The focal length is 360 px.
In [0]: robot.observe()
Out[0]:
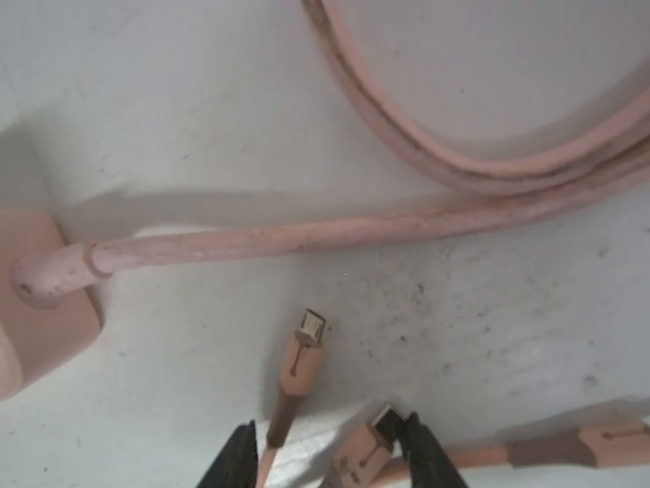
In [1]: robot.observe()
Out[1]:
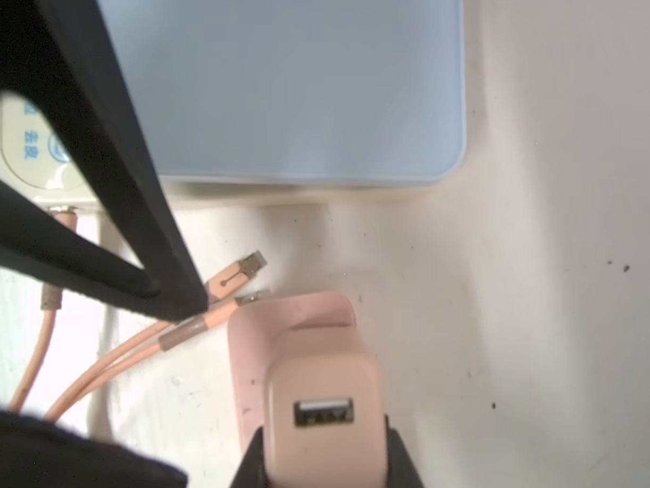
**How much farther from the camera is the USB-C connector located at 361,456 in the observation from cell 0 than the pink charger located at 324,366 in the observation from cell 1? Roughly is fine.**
2cm.

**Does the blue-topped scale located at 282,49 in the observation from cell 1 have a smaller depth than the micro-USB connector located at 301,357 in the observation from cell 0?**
No.

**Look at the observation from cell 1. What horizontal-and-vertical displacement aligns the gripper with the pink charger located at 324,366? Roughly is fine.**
Left: 0cm, up: 3cm.

